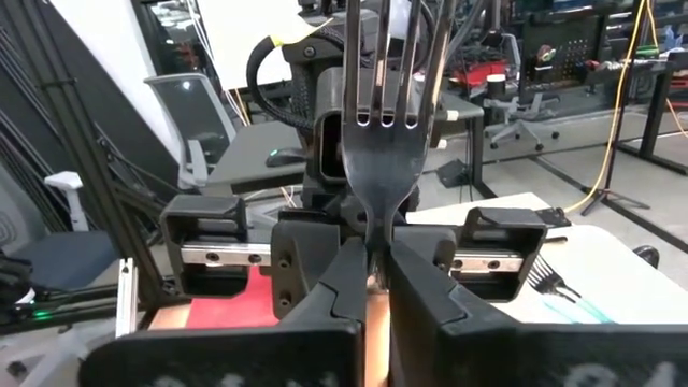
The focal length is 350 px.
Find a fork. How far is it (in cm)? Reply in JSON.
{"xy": [385, 135], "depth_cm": 9.9}
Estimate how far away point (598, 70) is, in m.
2.035
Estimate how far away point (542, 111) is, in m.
3.425
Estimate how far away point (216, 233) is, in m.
0.180
